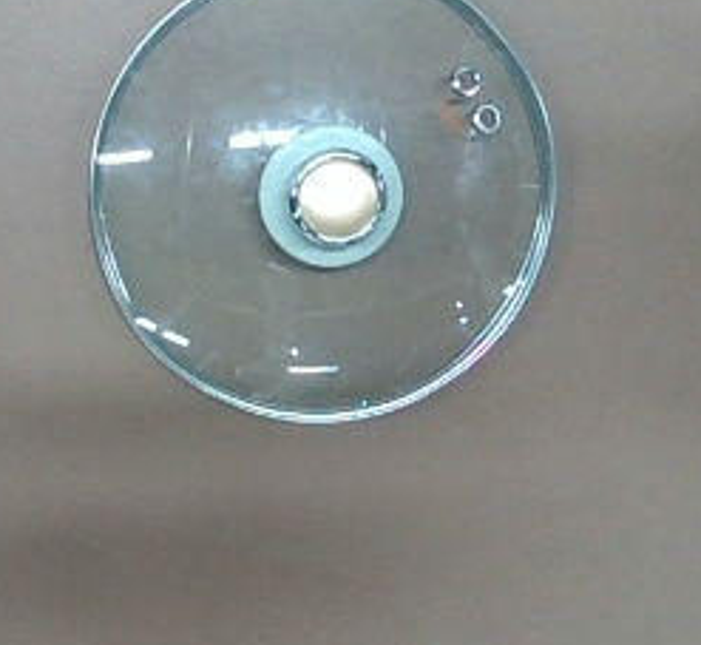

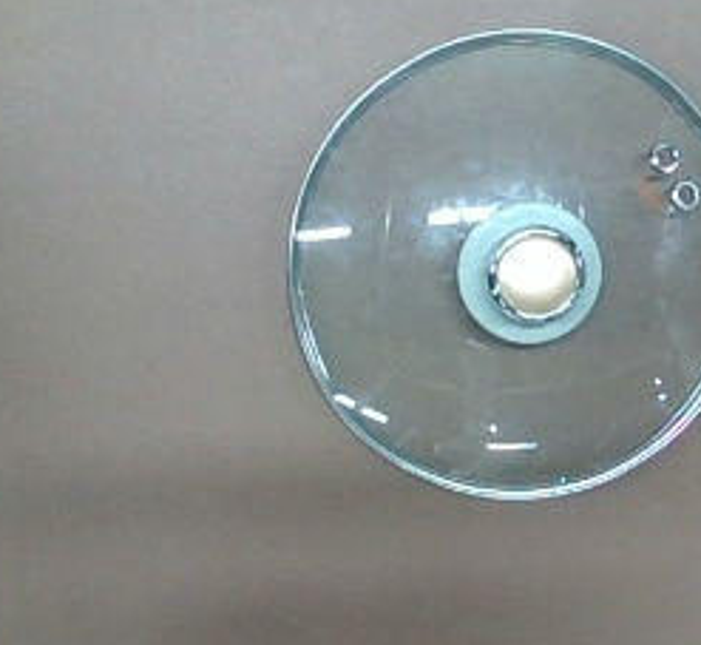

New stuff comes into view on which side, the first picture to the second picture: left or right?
Left.

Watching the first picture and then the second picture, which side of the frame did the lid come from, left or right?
Left.

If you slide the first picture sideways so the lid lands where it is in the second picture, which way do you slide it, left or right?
Right.

